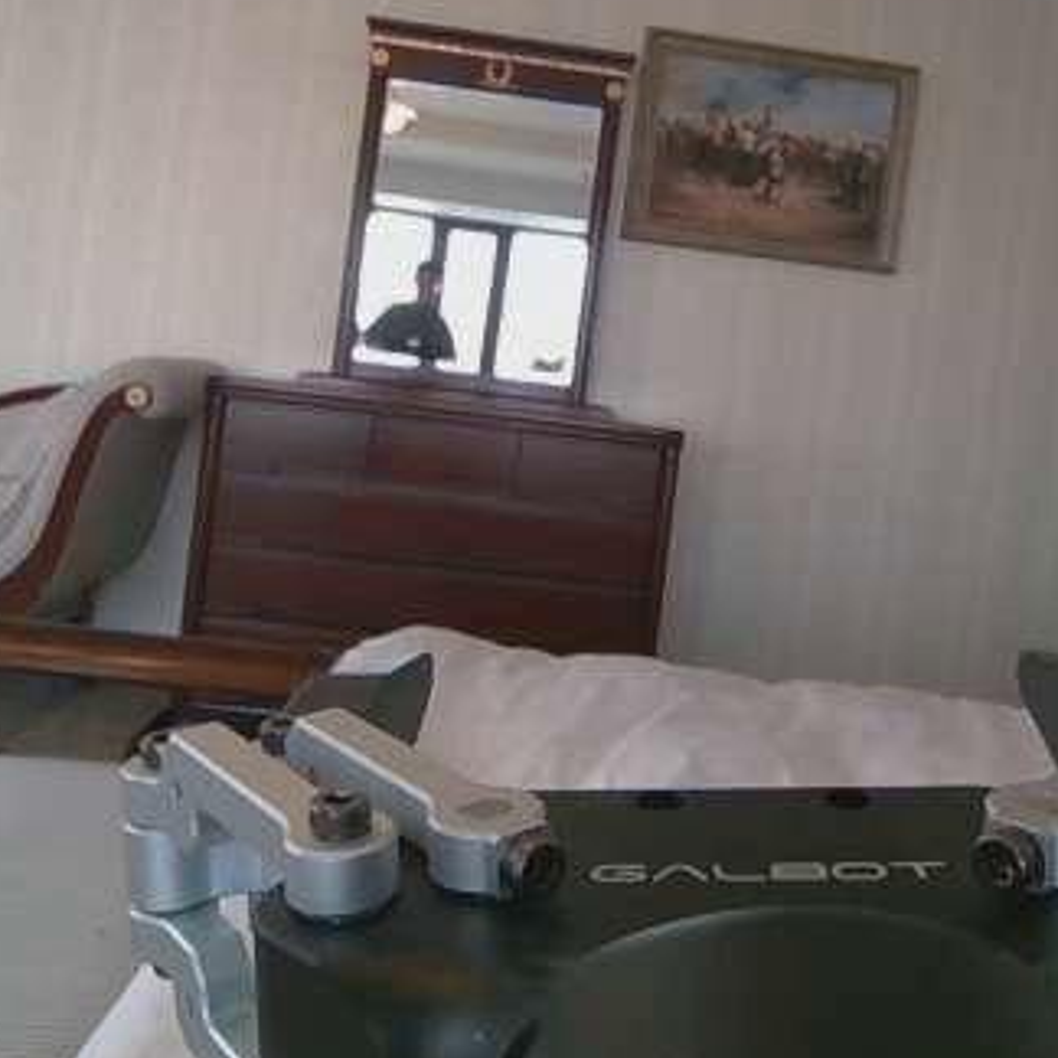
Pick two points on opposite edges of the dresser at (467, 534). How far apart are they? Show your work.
Real size ≈ 113.3 cm
Edge pixels: (197, 501), (664, 558)
Apparent size = √((664 − 197)² + (558 − 501)²) = 470 px
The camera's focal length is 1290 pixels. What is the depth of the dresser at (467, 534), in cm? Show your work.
Distance = focal length × real size / apparent size = 1290 × 113.3 / 470 = 311.0 cm
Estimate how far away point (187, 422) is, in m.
3.27
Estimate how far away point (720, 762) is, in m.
1.24
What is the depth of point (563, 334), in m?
3.63
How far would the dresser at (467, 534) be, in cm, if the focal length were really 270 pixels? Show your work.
Distance = focal length × real size / apparent size = 270 × 113.3 / 470 = 65.1 cm
